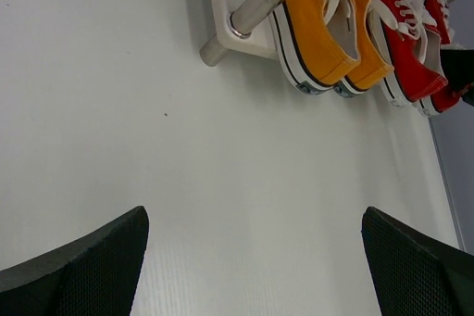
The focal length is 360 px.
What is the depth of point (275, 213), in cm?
41.4
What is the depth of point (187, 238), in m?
0.340
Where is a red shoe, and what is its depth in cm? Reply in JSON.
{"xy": [401, 39], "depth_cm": 49.6}
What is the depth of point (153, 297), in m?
0.307
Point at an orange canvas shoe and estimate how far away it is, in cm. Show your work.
Position in the image: (314, 20)
Opposite edges: (281, 65), (353, 2)
Size in pixels = sqrt((353 - 281)^2 + (65 - 2)^2) = 96 px
Physical size: about 10.0 cm
Depth = focal length * physical size / size in pixels = 360 * 10.0 / 96 = 37.5 cm
